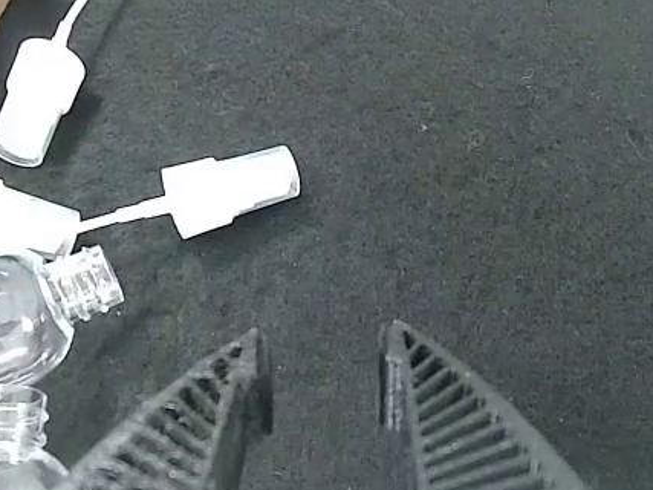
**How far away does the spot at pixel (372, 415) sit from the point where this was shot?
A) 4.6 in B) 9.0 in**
B

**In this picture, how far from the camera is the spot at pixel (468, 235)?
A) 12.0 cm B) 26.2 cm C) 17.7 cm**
B

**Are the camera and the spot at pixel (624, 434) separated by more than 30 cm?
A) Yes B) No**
B

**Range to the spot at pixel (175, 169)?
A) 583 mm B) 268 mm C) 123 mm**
B

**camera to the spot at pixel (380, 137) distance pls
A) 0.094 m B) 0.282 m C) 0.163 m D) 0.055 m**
B

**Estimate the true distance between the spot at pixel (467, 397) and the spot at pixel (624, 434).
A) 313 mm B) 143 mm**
B

